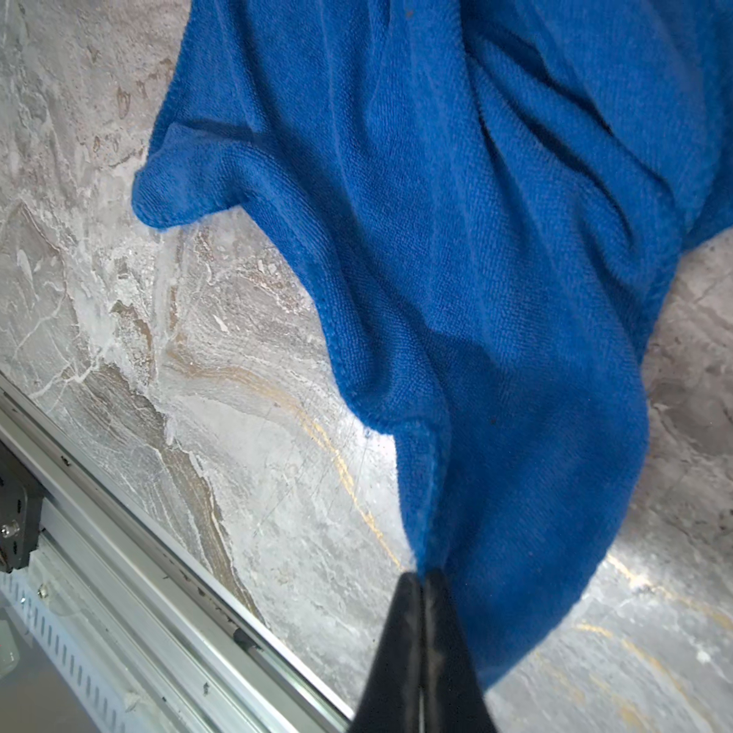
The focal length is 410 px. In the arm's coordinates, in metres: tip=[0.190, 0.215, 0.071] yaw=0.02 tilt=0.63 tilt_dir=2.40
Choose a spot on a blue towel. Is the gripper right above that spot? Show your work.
Blue towel: at (481, 164)
Spot straight below the gripper: (492, 502)
Gap right in the image ~ 0.001 m
Gap up in the image ~ 0.106 m
Image right, in the arm's axes = (cos(yaw), sin(yaw)) = (cos(0.02), sin(0.02)) = (1.000, 0.020)
Image up, in the arm's axes = (-sin(yaw), cos(yaw)) = (-0.020, 1.000)
Move = gap right * image right + gap up * image up = 0.001 * (1.000, 0.020) + 0.106 * (-0.020, 1.000) = (-0.001, 0.106) m
Target = tip + move = (0.190, 0.215) + (-0.001, 0.106) = (0.189, 0.321) m
Distance to move = sqrt((-0.001)**2 + 0.106**2) = 0.106 m
Lined up (within 0.02 m)? 0.106 >= 0.02, so no
